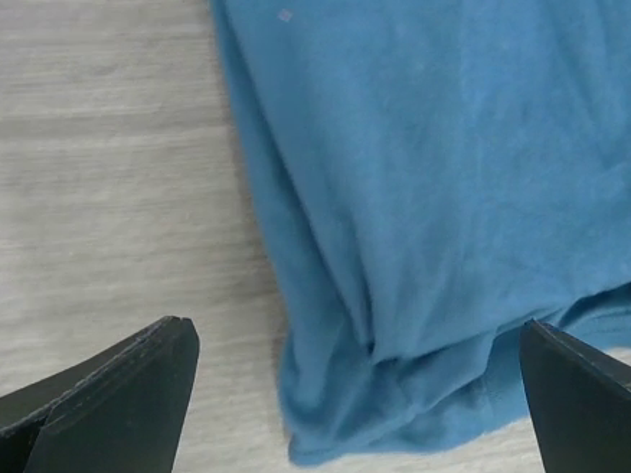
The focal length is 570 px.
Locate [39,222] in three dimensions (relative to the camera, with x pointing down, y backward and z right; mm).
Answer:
(-4, -208, -96)

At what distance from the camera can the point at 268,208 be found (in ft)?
0.647

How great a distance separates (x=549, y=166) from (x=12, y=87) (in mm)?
187

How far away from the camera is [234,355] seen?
217 mm

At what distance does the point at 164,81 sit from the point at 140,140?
23 millimetres

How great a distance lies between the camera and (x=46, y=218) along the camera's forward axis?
20.8 cm

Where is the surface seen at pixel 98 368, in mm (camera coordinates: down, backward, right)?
(25, -110, -41)

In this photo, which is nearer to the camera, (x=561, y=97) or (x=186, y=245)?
(x=561, y=97)

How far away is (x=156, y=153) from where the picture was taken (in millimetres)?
210

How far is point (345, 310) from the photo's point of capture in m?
0.195

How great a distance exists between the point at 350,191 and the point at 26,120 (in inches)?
4.53

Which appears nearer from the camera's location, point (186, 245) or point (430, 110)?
point (430, 110)

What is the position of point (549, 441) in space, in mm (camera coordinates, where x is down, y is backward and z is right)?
(47, -123, 54)

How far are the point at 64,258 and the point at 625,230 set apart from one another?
0.200 meters

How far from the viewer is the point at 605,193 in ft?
0.628

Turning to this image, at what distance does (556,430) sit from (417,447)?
97mm

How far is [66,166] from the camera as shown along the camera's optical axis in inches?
8.18

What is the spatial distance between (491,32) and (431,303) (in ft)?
0.310

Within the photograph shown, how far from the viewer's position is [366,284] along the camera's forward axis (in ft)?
0.616

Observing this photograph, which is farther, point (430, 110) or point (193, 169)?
point (193, 169)

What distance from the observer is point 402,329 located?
18.8 cm
